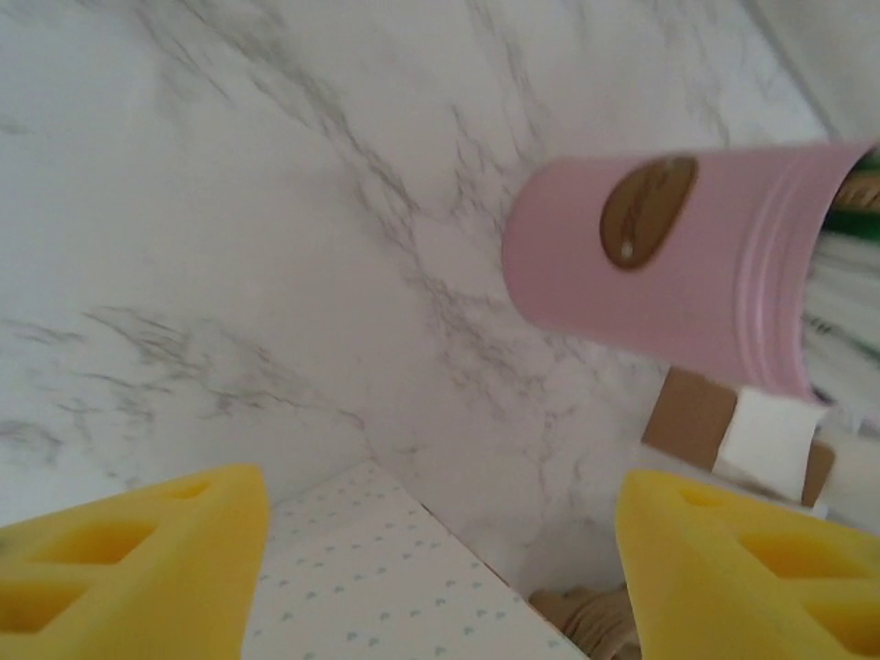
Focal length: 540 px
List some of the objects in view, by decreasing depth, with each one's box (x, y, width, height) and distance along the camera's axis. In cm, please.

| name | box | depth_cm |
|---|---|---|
| pink cup | [502, 143, 372, 257] | 20.7 |
| white patterned box | [243, 462, 341, 198] | 20.1 |

